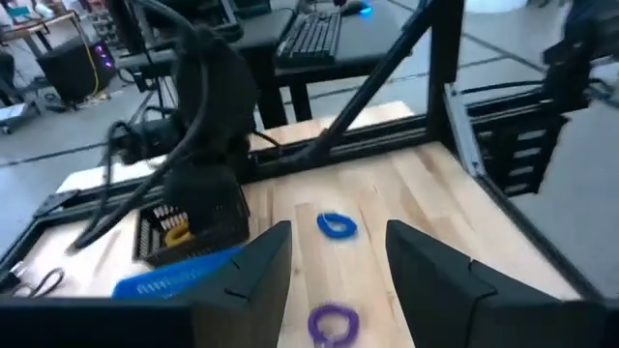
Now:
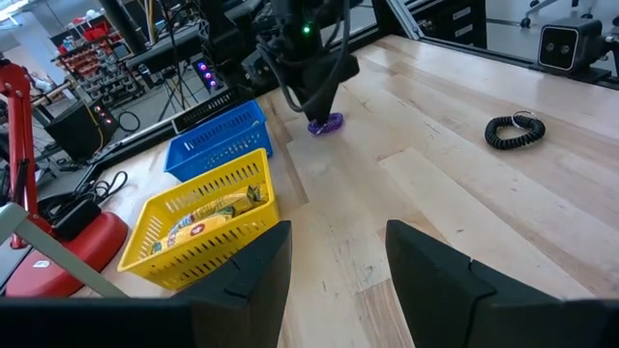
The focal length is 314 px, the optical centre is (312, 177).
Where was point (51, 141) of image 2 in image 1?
[42, 74]
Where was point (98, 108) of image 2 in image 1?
[99, 49]
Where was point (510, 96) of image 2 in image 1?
out of view
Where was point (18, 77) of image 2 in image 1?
out of view
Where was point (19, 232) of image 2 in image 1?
out of view
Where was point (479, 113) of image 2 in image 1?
out of view
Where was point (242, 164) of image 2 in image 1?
out of view
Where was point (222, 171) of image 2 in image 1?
out of view
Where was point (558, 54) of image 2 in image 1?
out of view
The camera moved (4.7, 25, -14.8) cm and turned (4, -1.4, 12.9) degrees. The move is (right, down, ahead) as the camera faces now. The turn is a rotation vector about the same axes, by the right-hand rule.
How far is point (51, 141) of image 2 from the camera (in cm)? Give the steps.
Match in image 1: (42, 74)
Lens distortion: small
Without the rotation = (42, 74) rotated by (-4, 1.4, -12.9) degrees = (45, 159)
Shift in y = 159 − 141 = 18 px
Pixels from centre = 159 − 177 = -18 px
Depth = (focal length × move down − pixels from centre × move ahead) ÷ shift = (314 × 25 − (-18) × (-14.8)) ÷ 18 = (7850 − 266.4) ÷ 18 = 7583.6 ÷ 18 = 421.3 cm
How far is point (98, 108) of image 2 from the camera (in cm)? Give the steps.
Match in image 1: (99, 49)
Lens distortion: small
Without the rotation = (99, 49) rotated by (-4, 1.4, -12.9) degrees = (94, 123)
Shift in y = 123 − 108 = 15 px
Pixels from centre = 123 − 177 = -54 px
Depth = (focal length × move down − pixels from centre × move ahead) ÷ shift = (314 × 25 − (-54) × (-14.8)) ÷ 15 = (7850 − 799.2) ÷ 15 = 7050.8 ÷ 15 = 470.1 cm
